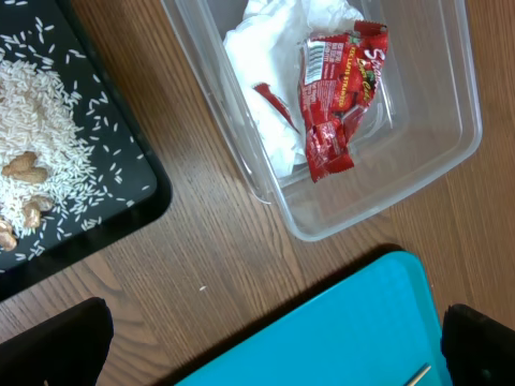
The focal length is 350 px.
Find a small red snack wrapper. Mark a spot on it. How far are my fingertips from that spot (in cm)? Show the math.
Where the fingertips would meet: at (275, 317), depth ≈ 9.5 cm
Small red snack wrapper: at (344, 57), depth ≈ 26.7 cm
Ahead = object depth - fingertip depth = 26.7 - 9.5 = 17.2 cm
Right of the fingertips ≈ 5.2 cm
Down from the fingertips ≈ -13.9 cm
Total distance = √(ahead² + right² + down²) = √(17.2² + 5.2² + (-13.9)²) = 22.7 cm
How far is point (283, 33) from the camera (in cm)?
27.2
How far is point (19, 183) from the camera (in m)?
0.257
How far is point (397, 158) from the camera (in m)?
0.344
